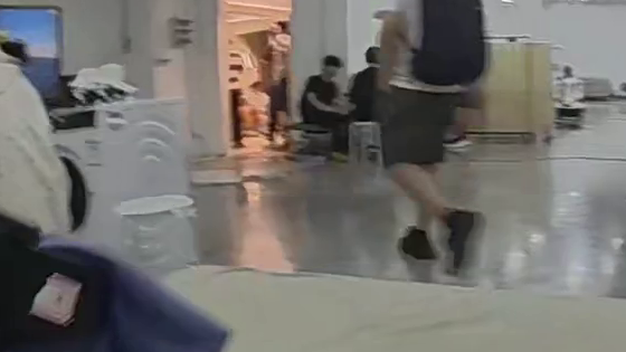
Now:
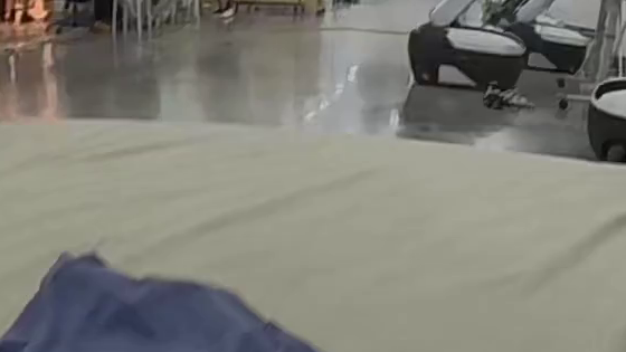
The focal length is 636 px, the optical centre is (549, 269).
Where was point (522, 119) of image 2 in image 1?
out of view
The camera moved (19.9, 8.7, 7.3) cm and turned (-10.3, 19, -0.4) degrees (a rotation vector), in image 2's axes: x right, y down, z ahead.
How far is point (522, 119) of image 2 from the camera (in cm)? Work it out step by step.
Same point in image 1: out of view, so can't triangulate
Estimated depth ≈ 339.9 cm
